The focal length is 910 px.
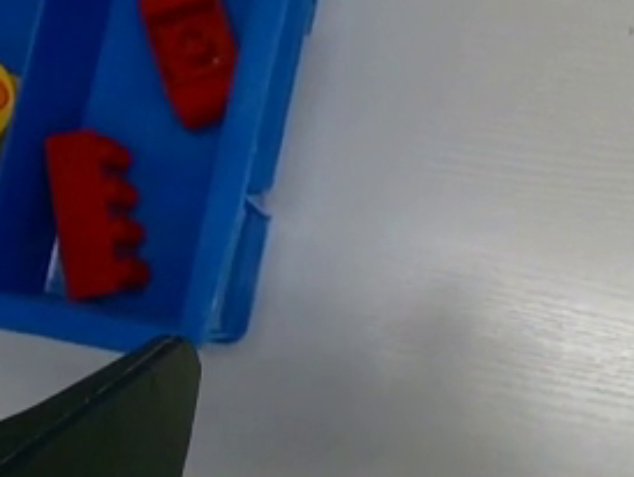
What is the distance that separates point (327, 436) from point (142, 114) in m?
0.155

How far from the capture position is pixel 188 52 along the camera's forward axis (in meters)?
0.380

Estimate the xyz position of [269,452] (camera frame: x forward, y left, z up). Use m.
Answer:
(0.382, 0.018, -0.087)

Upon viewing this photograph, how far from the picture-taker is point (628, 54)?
1.241 feet

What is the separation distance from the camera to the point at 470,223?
0.380 meters

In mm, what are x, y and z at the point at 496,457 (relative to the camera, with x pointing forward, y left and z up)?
(369, -74, -90)

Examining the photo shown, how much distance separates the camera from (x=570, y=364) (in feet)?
1.209

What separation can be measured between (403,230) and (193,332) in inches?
4.38

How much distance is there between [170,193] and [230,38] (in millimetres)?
69

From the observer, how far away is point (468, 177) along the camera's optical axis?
0.382 m

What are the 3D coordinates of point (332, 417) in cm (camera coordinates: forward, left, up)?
(38.0, -0.7, -7.4)

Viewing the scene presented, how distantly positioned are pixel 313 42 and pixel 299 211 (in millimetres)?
74

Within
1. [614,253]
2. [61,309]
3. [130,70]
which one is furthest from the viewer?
[130,70]

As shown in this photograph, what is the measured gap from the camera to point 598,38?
381mm

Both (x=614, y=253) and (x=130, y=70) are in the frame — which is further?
(x=130, y=70)

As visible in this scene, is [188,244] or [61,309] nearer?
[61,309]

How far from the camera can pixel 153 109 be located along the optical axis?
400 mm

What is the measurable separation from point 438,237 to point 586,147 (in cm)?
7.4

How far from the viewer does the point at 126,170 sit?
1.303ft

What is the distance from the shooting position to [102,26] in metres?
0.405

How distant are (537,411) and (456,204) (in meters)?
0.092

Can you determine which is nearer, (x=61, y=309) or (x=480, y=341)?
(x=61, y=309)

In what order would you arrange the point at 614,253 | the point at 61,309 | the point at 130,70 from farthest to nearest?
the point at 130,70 → the point at 614,253 → the point at 61,309
